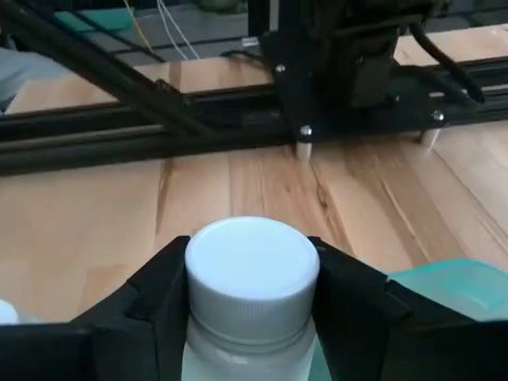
the white rounded cap seen at (x=252, y=260) aperture needed = 31 millimetres.
